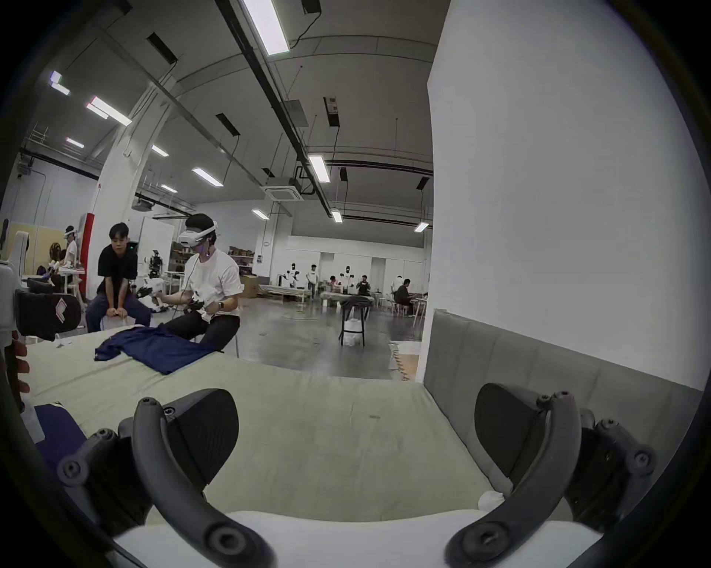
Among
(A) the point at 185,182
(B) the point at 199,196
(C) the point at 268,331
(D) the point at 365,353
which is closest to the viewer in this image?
(D) the point at 365,353

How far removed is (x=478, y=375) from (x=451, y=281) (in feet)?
2.089

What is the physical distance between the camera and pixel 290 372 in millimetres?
942

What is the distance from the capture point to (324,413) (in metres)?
0.634

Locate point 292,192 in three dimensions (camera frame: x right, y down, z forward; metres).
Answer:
(-1.784, -2.615, 5.453)

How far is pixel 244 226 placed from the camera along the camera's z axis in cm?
910.8

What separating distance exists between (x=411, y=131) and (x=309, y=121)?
2886mm

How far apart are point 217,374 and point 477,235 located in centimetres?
127.5

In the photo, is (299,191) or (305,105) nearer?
(305,105)

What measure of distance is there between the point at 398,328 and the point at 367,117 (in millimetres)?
5590

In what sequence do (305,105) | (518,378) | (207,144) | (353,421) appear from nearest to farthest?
1. (518,378)
2. (353,421)
3. (305,105)
4. (207,144)

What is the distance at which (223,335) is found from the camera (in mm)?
1178

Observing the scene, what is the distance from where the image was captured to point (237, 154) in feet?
19.897

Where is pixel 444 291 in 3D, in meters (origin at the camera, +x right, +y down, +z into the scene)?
(0.506, 0.040, 1.131)

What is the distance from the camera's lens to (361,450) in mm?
468

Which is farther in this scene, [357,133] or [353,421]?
[357,133]

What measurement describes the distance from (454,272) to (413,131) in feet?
18.844

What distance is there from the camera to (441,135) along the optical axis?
3.990 ft

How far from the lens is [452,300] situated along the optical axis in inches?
39.55

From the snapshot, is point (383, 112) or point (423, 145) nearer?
point (383, 112)

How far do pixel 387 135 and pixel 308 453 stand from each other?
22.250 feet

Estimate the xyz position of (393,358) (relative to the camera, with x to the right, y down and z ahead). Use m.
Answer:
(0.505, 0.993, 2.703)

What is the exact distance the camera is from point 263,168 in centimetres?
727.9
